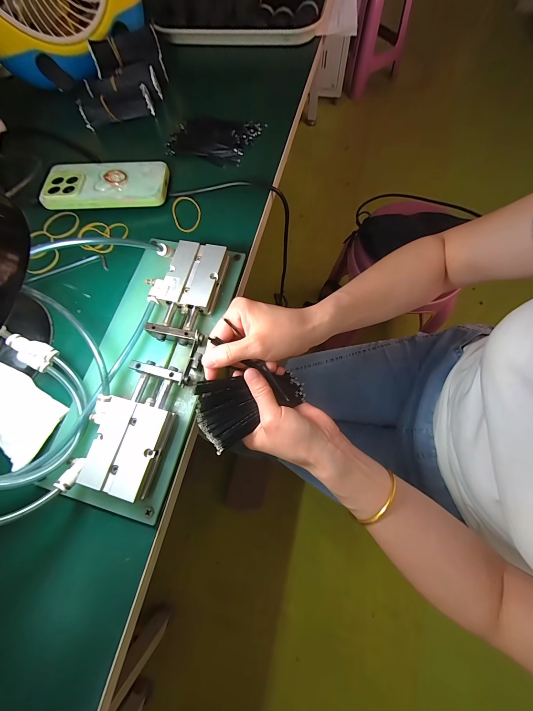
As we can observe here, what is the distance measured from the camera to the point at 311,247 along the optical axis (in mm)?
1190

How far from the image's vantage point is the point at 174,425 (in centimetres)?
24.6

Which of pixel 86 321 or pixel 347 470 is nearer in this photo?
pixel 347 470

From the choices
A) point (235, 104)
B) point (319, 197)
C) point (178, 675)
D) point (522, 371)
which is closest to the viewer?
point (522, 371)

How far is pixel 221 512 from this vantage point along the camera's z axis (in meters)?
0.854

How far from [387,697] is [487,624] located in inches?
43.06

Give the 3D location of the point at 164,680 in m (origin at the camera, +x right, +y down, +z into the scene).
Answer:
(-0.314, 0.996, 0.818)

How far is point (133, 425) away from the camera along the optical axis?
232mm

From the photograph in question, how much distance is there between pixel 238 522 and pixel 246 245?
86.4cm

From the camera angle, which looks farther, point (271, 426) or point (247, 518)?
point (247, 518)

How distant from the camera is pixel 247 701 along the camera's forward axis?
2.897ft

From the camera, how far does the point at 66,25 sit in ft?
1.296

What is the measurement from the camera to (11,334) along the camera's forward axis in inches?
9.61

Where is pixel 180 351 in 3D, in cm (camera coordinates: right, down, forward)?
(-8.7, -0.4, 27.0)

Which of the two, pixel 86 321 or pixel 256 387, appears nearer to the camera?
pixel 256 387

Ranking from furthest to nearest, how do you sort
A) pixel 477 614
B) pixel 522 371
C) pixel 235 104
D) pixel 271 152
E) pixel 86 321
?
pixel 235 104
pixel 271 152
pixel 86 321
pixel 477 614
pixel 522 371

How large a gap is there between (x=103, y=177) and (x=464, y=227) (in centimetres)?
43.1

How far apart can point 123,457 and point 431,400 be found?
392 mm

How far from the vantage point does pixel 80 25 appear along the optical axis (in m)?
0.404

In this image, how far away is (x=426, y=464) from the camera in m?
0.364

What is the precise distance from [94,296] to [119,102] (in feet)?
1.065

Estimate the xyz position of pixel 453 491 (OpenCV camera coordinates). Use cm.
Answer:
(23.5, 17.2, 33.5)

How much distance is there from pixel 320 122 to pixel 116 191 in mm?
1402
